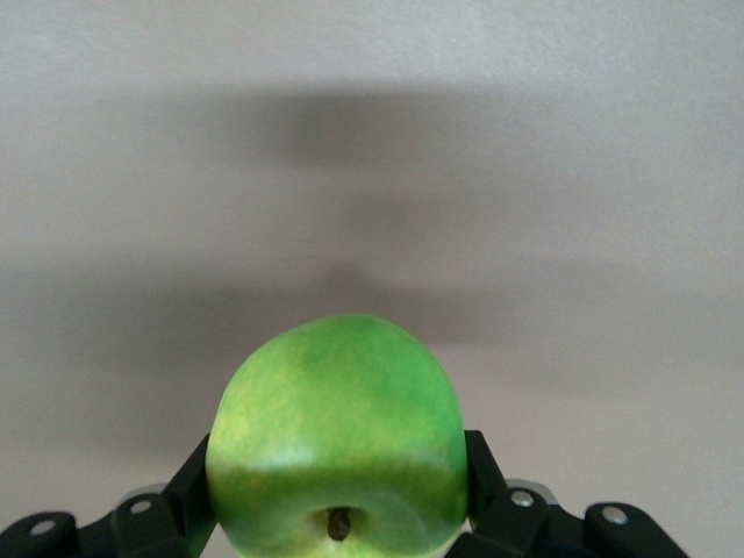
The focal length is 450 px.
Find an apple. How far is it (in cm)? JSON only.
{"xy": [337, 458], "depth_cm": 11.0}
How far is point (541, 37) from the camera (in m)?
0.186
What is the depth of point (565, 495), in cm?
28.7
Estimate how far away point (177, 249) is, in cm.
24.2
